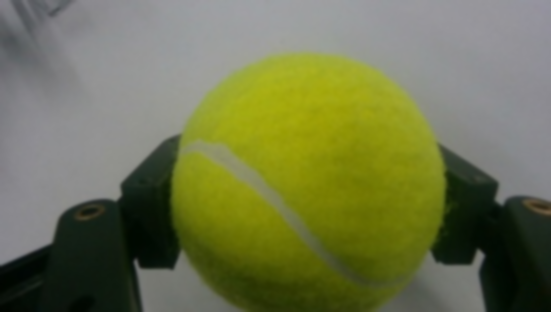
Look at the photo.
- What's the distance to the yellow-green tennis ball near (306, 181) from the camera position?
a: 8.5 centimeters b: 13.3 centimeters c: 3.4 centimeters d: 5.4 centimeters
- d
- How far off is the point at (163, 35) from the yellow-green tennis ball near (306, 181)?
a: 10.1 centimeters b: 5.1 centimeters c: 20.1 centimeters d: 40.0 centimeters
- c
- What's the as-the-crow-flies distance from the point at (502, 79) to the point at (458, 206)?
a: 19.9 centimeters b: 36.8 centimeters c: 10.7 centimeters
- c
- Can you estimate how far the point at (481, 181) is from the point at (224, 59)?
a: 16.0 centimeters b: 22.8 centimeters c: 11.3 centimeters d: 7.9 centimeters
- a
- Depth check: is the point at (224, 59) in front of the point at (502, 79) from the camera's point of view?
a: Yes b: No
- b
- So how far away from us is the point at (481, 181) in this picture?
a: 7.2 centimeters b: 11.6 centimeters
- a
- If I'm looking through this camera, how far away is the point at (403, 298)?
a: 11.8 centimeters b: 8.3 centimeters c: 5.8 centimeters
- a
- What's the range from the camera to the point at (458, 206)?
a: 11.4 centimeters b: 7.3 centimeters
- b
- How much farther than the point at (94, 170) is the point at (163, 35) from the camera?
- 2.8 centimeters
